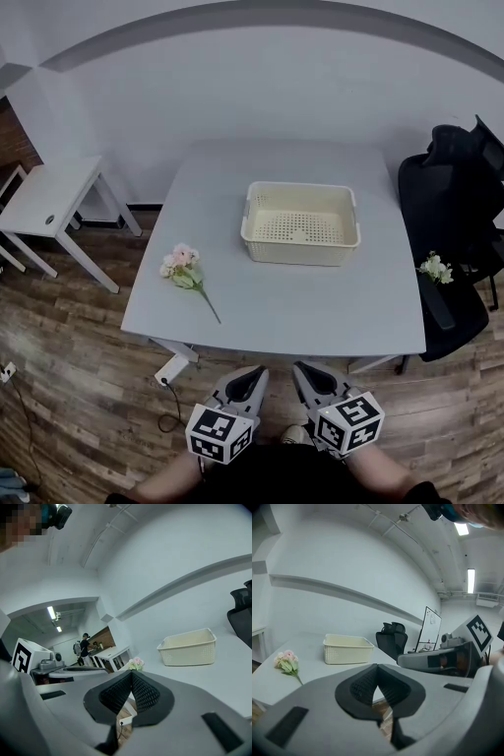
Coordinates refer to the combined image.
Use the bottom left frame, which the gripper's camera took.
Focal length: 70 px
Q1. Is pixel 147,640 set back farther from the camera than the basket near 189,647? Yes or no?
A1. Yes.

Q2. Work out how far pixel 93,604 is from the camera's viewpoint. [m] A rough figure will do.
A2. 2.58 m.

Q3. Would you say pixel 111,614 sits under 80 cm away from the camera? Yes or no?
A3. No.

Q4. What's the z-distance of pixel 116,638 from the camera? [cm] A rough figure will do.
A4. 198 cm.

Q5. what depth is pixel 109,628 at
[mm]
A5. 2494 mm.

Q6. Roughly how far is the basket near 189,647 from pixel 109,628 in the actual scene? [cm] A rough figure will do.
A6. 237 cm.

